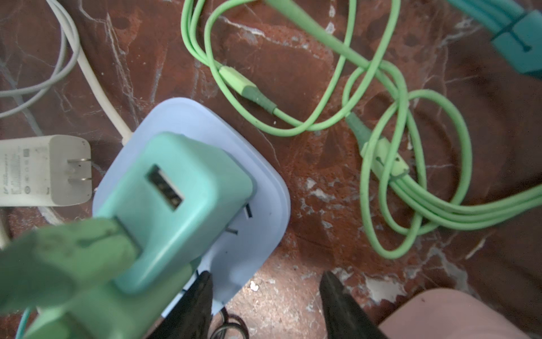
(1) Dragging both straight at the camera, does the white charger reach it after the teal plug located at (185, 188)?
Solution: yes
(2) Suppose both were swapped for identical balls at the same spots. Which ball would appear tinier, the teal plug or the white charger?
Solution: the white charger
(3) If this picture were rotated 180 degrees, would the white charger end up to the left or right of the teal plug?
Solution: right
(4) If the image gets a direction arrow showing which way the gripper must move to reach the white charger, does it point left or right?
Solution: left
